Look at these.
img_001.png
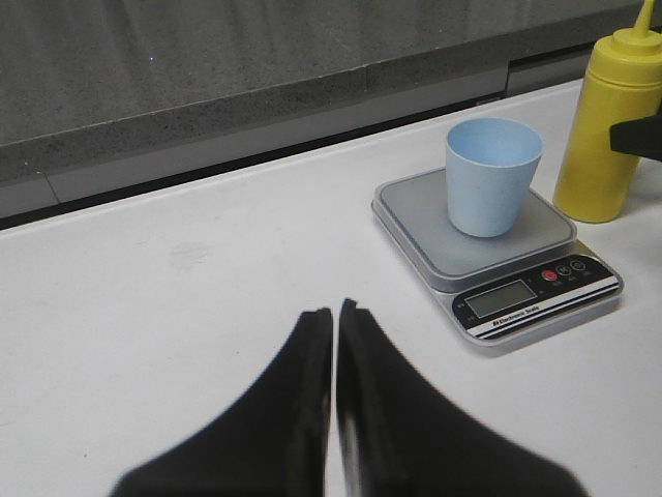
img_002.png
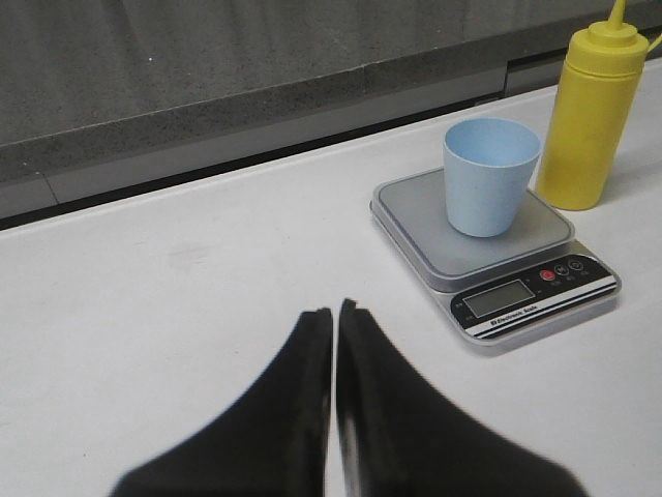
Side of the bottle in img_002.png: right.
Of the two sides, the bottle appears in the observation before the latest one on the right.
